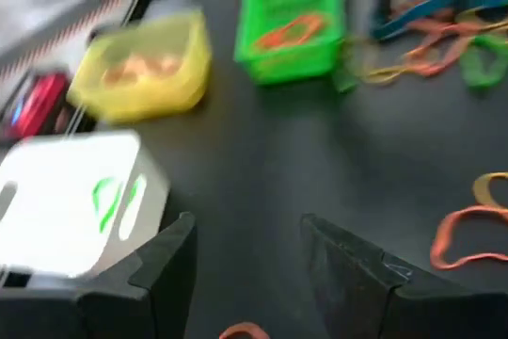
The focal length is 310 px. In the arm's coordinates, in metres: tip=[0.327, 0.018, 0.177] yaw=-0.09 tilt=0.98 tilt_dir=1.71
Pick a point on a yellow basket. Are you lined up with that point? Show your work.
Yellow basket: pixel (150, 97)
Where the gripper would land, going straight down: (305, 311)
Gap right in the image ≈ -0.158 m
Gap up in the image ≈ 0.266 m
Image right, in the arm's axes = (cos(yaw), sin(yaw)) = (cos(-0.09), sin(-0.09)) = (0.996, -0.090)
Image up, in the arm's axes = (-sin(yaw), cos(yaw)) = (0.090, 0.996)
Move = gap right × image right + gap up × image up = -0.158 × (0.996, -0.090) + 0.266 × (0.090, 0.996) = (-0.133, 0.279) m
New position = tip + move = (0.327, 0.018) + (-0.133, 0.279) = (0.194, 0.297) m
Length of the move = √((-0.133)² + 0.279²) = 0.309 m
Lined up (within 0.02 m)? 0.309 ≥ 0.02, so no
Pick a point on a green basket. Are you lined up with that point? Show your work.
Green basket: pixel (306, 60)
Where the gripper would land, going straight down: (305, 311)
Gap right in the image ≈ 0.044 m
Gap up in the image ≈ 0.255 m
Image right, in the arm's axes = (cos(yaw), sin(yaw)) = (cos(-0.09), sin(-0.09)) = (0.996, -0.090)
Image up, in the arm's axes = (-sin(yaw), cos(yaw)) = (0.090, 0.996)
Move = gap right × image right + gap up × image up = 0.044 × (0.996, -0.090) + 0.255 × (0.090, 0.996) = (0.067, 0.250) m
New position = tip + move = (0.327, 0.018) + (0.067, 0.250) = (0.394, 0.268) m
Length of the move = √(0.067² + 0.250²) = 0.259 m
Lined up (within 0.02 m)? 0.259 ≥ 0.02, so no
